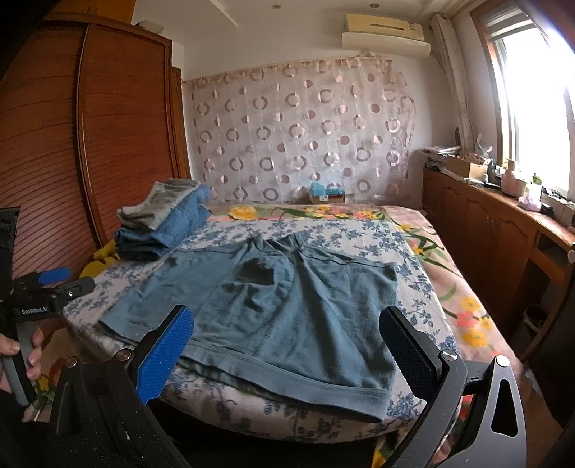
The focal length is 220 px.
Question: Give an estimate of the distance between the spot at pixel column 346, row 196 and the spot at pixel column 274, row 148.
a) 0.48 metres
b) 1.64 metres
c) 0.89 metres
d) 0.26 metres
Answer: c

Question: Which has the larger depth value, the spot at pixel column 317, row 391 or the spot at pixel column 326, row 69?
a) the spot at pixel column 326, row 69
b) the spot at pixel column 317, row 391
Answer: a

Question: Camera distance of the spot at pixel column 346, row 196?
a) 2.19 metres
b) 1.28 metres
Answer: a

